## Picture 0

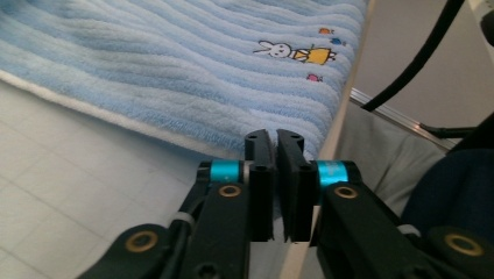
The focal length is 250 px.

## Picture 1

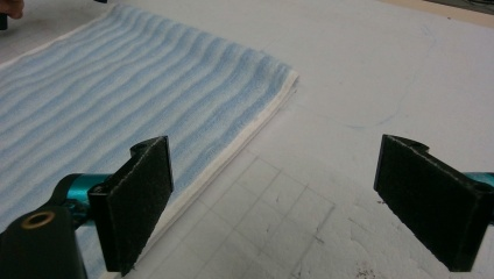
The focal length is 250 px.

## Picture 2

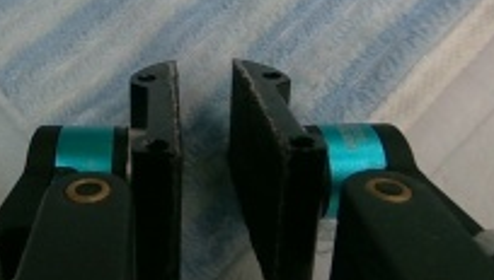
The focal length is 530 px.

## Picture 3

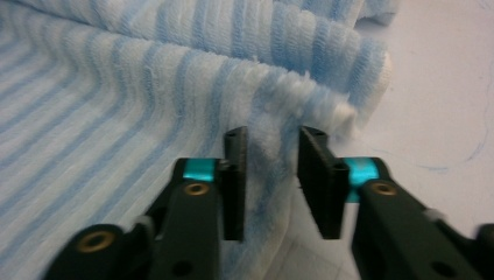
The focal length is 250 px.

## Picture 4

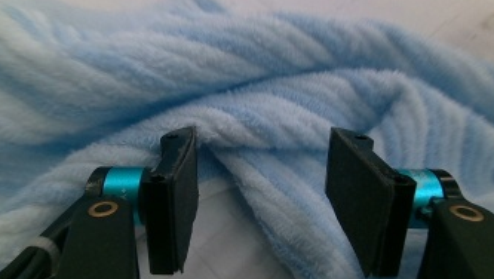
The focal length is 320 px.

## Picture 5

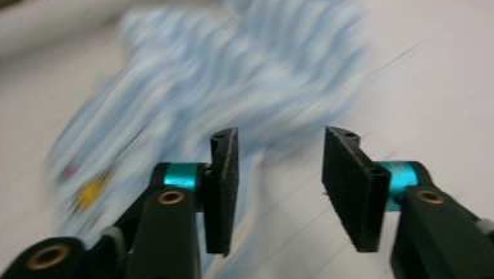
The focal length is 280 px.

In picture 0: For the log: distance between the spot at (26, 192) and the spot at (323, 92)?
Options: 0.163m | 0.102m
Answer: 0.163m
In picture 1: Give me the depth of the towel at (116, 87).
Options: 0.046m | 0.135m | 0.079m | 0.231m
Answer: 0.231m
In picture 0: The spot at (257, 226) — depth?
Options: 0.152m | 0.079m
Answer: 0.079m
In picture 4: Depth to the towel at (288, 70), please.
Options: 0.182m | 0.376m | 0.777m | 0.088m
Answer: 0.182m
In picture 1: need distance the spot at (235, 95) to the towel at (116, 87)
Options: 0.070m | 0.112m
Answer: 0.112m
